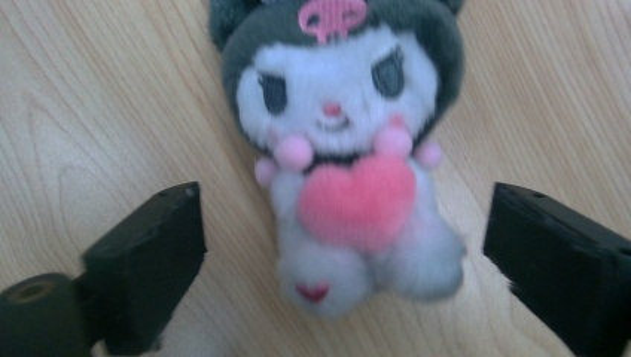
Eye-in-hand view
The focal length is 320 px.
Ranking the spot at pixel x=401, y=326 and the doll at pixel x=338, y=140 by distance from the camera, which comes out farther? Checking the spot at pixel x=401, y=326 against the doll at pixel x=338, y=140, the farther from the camera turns out to be the spot at pixel x=401, y=326.
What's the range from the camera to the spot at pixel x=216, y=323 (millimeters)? The camera sees the spot at pixel x=216, y=323 at a depth of 128 mm.
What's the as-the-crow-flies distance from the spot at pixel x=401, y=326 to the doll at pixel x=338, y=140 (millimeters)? Straight-line distance, the spot at pixel x=401, y=326 to the doll at pixel x=338, y=140: 93 mm.
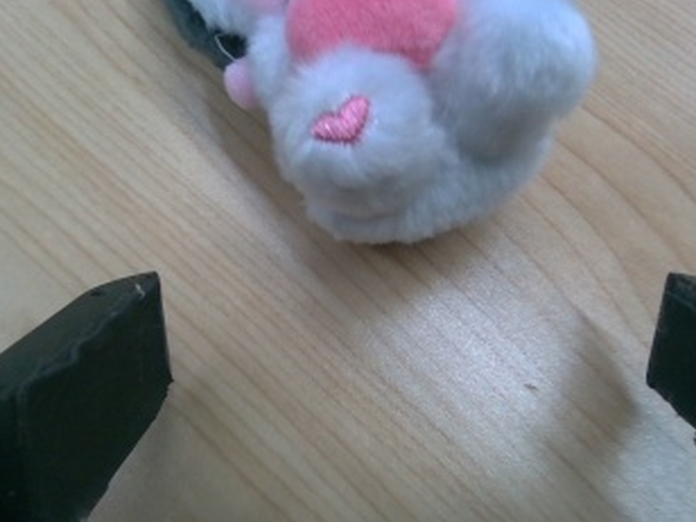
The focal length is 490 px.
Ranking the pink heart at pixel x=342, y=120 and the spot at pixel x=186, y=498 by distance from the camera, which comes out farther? Checking the pink heart at pixel x=342, y=120 against the spot at pixel x=186, y=498, the farther from the camera turns out to be the spot at pixel x=186, y=498.
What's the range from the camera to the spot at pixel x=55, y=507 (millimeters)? The camera sees the spot at pixel x=55, y=507 at a depth of 59 mm.
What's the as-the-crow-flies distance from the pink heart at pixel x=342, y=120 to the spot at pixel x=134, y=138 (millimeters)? Straight-line distance, the pink heart at pixel x=342, y=120 to the spot at pixel x=134, y=138: 81 mm.
